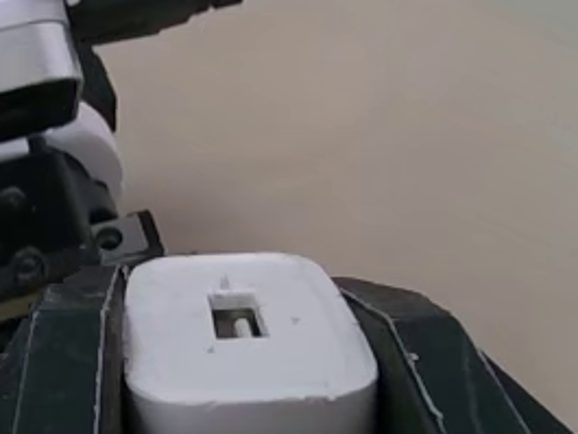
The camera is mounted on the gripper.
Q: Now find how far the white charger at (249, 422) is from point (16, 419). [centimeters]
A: 1.9 centimeters
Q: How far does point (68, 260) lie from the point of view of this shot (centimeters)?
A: 17.1 centimeters
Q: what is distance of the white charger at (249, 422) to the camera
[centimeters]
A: 7.1 centimeters
